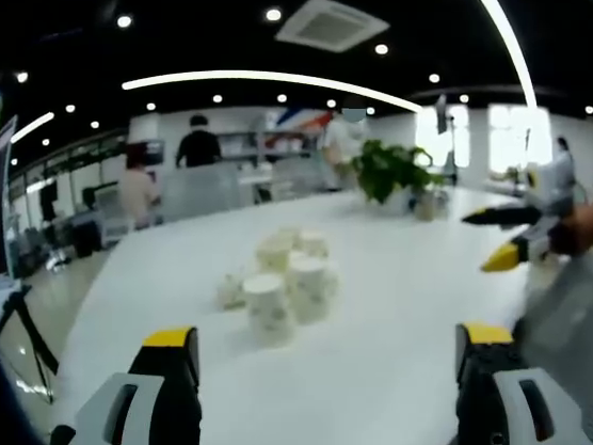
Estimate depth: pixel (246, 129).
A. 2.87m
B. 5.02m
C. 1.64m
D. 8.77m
B.
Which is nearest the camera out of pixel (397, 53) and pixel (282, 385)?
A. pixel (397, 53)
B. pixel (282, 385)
B.
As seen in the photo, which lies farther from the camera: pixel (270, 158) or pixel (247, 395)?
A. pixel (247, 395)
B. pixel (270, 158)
B.
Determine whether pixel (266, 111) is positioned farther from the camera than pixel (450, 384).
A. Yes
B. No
A.
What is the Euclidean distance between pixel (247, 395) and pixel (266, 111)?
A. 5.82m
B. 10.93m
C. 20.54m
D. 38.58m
A.
